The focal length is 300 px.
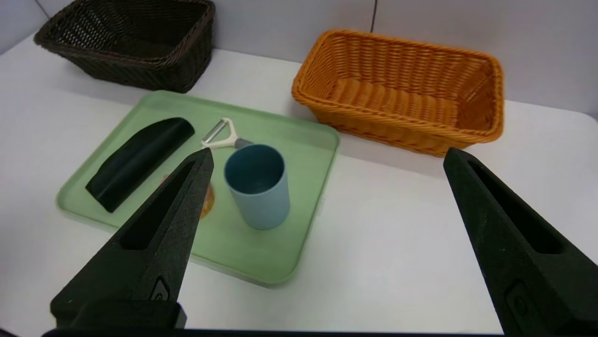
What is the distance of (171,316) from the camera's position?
0.057 metres

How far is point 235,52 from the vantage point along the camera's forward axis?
2.126 ft

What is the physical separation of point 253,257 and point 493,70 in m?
0.438

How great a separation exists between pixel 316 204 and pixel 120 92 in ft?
1.490

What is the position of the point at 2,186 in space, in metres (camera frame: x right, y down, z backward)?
(-0.470, 0.024, -0.472)

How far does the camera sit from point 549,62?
466mm

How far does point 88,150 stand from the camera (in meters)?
0.507

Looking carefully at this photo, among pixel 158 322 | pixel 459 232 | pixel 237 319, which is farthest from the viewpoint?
pixel 459 232

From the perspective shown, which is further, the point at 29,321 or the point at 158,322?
the point at 29,321

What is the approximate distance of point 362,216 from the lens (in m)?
0.417

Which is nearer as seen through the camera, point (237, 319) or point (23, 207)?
point (237, 319)

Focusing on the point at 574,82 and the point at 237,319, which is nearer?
the point at 237,319

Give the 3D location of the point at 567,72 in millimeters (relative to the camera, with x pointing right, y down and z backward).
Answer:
(415, -153, -468)

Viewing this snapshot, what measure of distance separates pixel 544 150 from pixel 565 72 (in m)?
0.126

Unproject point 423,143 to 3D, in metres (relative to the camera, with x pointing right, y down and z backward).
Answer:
(0.180, -0.040, -0.447)

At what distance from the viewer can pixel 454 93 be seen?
1.682 feet

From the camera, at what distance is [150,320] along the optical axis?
2.18 inches

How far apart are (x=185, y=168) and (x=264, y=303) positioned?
299 mm

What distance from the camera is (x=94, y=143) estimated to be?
51.5cm

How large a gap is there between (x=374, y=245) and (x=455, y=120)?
10.27 inches

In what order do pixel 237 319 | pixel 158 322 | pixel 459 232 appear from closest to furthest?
pixel 158 322 → pixel 237 319 → pixel 459 232

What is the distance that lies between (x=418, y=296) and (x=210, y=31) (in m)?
0.572

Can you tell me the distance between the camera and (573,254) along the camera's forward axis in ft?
0.235
